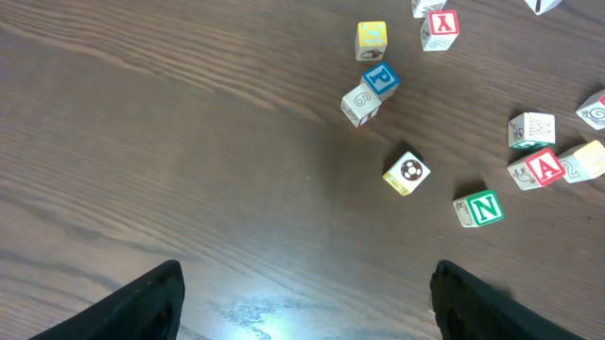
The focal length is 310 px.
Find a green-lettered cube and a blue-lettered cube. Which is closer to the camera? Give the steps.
Green-lettered cube: pixel (477, 208), depth ≈ 29.3 cm
Blue-lettered cube: pixel (381, 78), depth ≈ 32.4 cm
Compare the depths: 29.3 < 32.4
Answer: green-lettered cube
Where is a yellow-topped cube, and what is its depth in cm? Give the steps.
Location: (371, 39)
Edges: (371, 22), (371, 59)
Apparent size = 59 - 22 = 37 px
True size ≈ 4.0 cm
Depth = focal length * true size / apparent size = 310 * 4.0 / 37 = 33.5 cm
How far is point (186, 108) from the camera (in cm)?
35.9
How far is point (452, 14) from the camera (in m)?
0.336
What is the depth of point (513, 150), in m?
0.333
